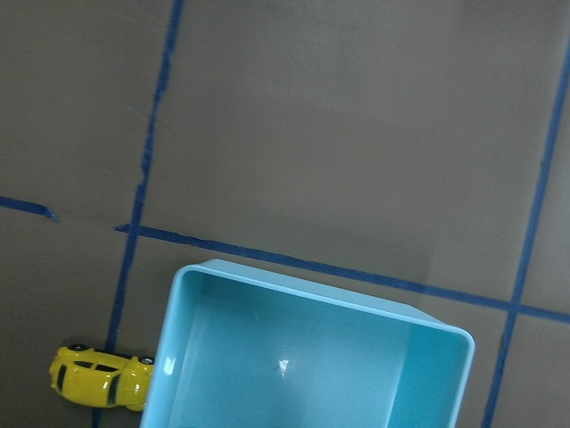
(1) Compute the depth of the point at (467, 274) in camera coordinates. In centimetres, please. Format: JSON
Solution: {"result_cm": 43.0}
(2) What's the depth of the point at (372, 402) in this frame in centimetres? Format: JSON
Solution: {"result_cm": 42.5}
(3) How long would a straight line from the point at (382, 375) to the point at (458, 230) be in centimetres? Format: JSON
Solution: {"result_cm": 16.9}
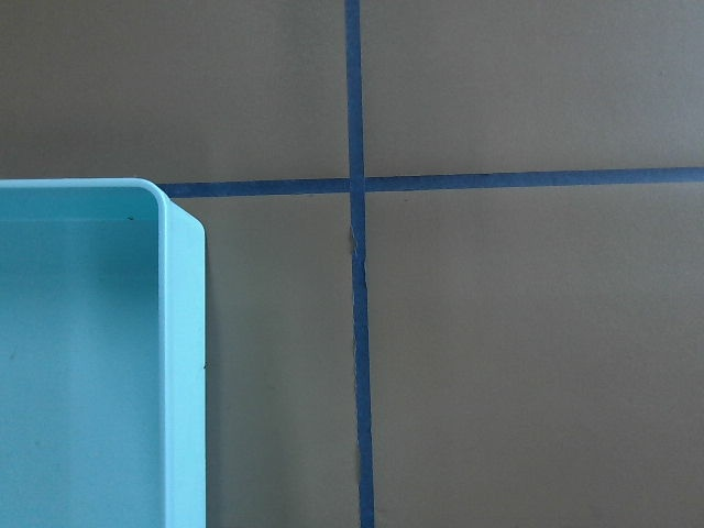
(4) Compute the depth of the point at (404, 100) in camera coordinates. In centimetres, please. Format: JSON
Solution: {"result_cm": 35.7}
(5) What's the depth of the point at (394, 472) in this frame in centimetres? Format: JSON
Solution: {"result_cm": 35.7}
(6) How long would a straight line from the point at (404, 100) to the point at (75, 347) be in centimetres? Format: JSON
Solution: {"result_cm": 28.5}
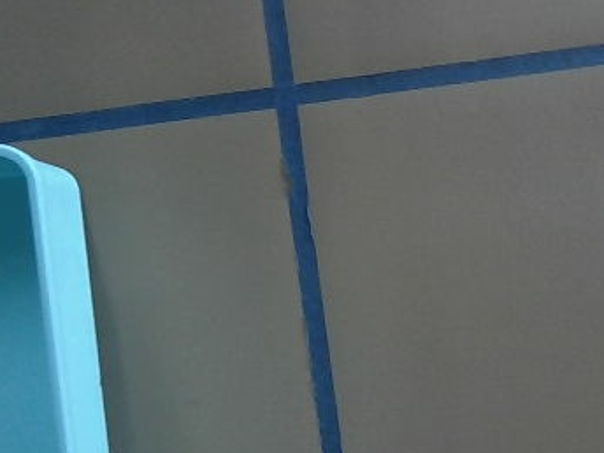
(7) Compute the depth of the point at (79, 136) in camera coordinates. In centimetres, please. Format: JSON
Solution: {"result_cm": 36.8}
(8) What's the depth of the point at (0, 85) in this frame in centimetres? Format: JSON
Solution: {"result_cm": 36.4}
(9) How long would a straight line from the point at (0, 85) to the point at (93, 206) be in centimetres? Format: JSON
Solution: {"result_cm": 6.9}
